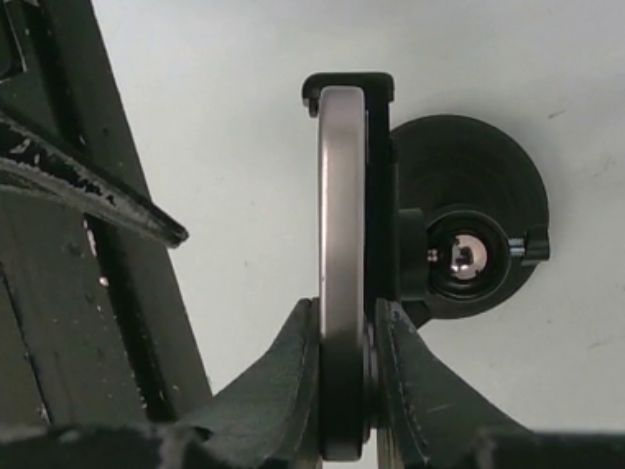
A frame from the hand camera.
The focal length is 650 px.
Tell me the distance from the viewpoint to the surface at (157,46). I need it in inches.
15.1 in
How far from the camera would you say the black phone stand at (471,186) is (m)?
0.346 m
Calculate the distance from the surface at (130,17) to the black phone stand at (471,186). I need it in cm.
22.1 cm
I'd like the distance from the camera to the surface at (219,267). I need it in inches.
15.2 in
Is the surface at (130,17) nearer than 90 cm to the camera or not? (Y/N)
Y
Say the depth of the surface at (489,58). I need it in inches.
13.9 in
